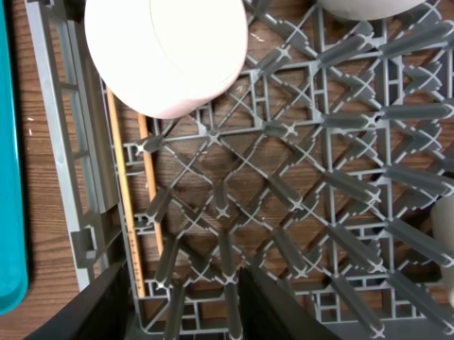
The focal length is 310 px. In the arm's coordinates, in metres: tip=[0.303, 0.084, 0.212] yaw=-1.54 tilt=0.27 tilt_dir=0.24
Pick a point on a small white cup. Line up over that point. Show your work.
Small white cup: pixel (169, 43)
Where the gripper would land: (196, 169)
Gap right in the image ≈ -0.014 m
Gap up in the image ≈ 0.092 m
Image right, in the arm's axes = (cos(yaw), sin(yaw)) = (cos(-1.54), sin(-1.54)) = (0.031, -1.000)
Image up, in the arm's axes = (-sin(yaw), cos(yaw)) = (1.000, 0.031)
Move = gap right × image right + gap up × image up = -0.014 × (0.031, -1.000) + 0.092 × (1.000, 0.031) = (0.092, 0.017) m
Goal = tip + move = (0.303, 0.084) + (0.092, 0.017) = (0.395, 0.101) m
Length of the move = √(0.092² + 0.017²) = 0.094 m
Lined up to begin with (within 0.02 m)? 0.094 ≥ 0.02, so no
